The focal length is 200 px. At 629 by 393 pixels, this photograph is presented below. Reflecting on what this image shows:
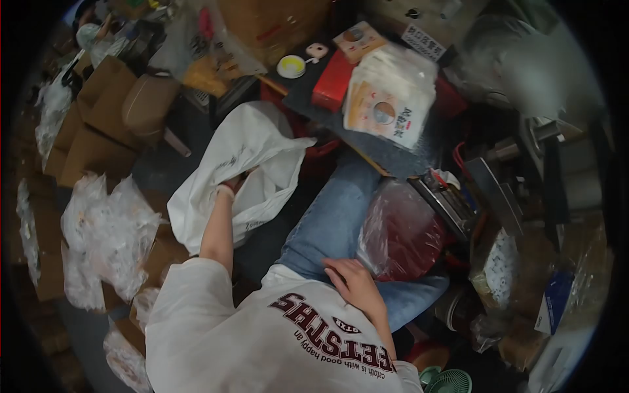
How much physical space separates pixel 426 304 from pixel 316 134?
2.235 feet

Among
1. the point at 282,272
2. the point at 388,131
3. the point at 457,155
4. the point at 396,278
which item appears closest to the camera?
the point at 457,155

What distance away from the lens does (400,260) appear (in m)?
0.604

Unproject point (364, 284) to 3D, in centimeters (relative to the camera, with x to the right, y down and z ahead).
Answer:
(9.2, 14.5, 32.8)

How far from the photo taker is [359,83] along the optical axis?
0.344m

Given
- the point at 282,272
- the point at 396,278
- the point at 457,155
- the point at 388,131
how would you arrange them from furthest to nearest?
the point at 396,278
the point at 282,272
the point at 388,131
the point at 457,155

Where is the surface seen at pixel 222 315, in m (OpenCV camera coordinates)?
(-0.104, 0.130, 0.190)

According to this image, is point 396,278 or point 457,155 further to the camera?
point 396,278

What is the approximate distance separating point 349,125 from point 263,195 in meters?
0.331

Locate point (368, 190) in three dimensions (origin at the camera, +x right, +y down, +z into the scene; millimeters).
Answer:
(144, -32, 502)

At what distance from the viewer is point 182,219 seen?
0.432 metres

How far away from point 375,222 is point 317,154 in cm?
28.7

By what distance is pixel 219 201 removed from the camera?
44.8 cm

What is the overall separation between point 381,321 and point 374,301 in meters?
0.051

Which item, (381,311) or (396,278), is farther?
(396,278)

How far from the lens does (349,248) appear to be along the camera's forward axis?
1.621 feet

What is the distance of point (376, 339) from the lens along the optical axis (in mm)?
259

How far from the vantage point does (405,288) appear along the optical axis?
0.505 metres

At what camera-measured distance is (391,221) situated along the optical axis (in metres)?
0.736

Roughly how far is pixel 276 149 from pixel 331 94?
0.668ft

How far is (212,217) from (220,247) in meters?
0.080

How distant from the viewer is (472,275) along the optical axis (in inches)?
13.26

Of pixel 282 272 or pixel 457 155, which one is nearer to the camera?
pixel 457 155
